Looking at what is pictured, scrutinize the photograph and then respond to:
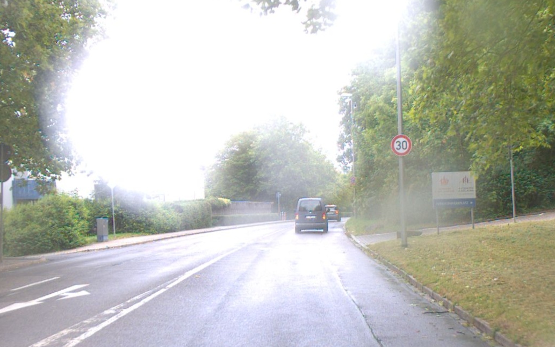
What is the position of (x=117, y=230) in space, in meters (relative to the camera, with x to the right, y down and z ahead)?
(-9.59, 3.24, 52.17)

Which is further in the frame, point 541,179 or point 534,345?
point 541,179

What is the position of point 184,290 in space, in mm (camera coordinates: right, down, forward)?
(-1704, 2048, 15876)

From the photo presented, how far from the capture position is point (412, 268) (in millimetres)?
18186

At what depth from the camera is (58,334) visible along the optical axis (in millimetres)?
10601

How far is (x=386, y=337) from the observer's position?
10194mm

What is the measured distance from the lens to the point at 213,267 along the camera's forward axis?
21.6 meters

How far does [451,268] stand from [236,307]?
17.1 feet

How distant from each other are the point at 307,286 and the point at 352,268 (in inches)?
148

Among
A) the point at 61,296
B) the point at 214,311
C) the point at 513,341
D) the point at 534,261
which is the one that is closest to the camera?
the point at 513,341

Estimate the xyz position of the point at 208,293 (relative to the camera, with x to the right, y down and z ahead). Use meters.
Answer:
(-1.25, 2.07, 15.66)

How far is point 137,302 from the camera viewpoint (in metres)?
14.0

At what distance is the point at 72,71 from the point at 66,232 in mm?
17266

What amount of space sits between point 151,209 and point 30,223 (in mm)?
13516

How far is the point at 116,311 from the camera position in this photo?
42.2 ft

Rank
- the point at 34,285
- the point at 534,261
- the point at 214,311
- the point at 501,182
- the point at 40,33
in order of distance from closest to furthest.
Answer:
1. the point at 214,311
2. the point at 534,261
3. the point at 34,285
4. the point at 40,33
5. the point at 501,182

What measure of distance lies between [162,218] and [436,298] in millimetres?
42369

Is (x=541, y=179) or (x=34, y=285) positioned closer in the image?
(x=34, y=285)

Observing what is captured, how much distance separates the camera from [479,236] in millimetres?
25171

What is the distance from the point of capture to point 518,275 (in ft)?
47.5

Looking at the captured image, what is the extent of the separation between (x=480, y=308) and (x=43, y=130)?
19.2 m

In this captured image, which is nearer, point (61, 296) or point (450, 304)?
point (450, 304)

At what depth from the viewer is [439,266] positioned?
1754 cm
